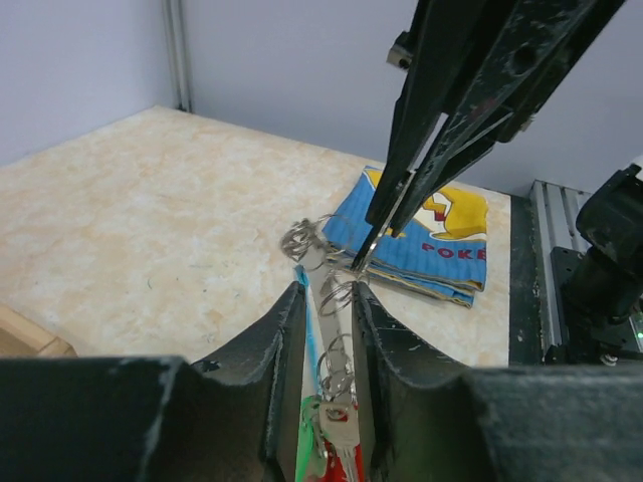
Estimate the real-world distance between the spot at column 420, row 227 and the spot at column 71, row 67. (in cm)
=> 59.5 cm.
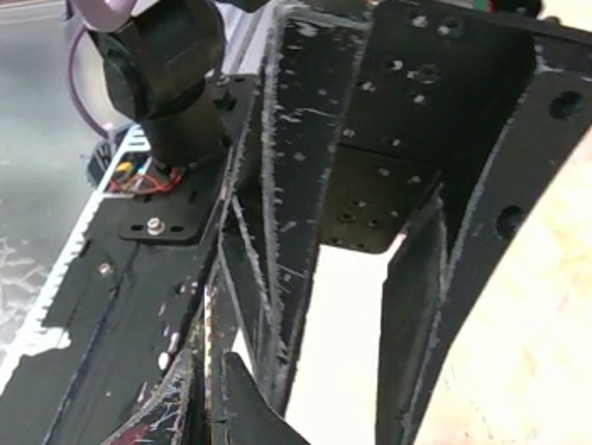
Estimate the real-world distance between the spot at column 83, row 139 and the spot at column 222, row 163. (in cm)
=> 16.4 cm.
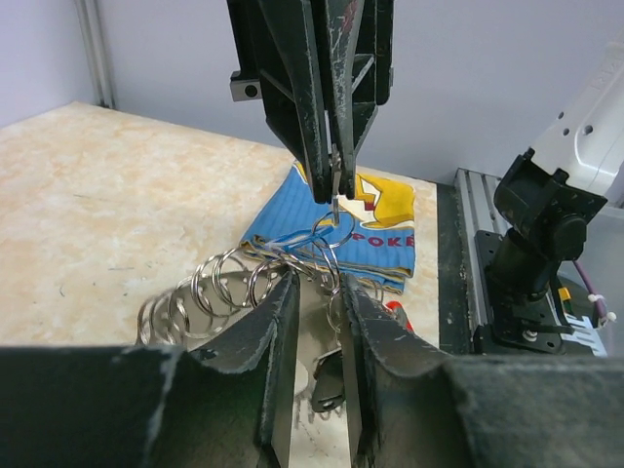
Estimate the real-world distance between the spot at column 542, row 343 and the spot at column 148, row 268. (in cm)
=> 40.5 cm.
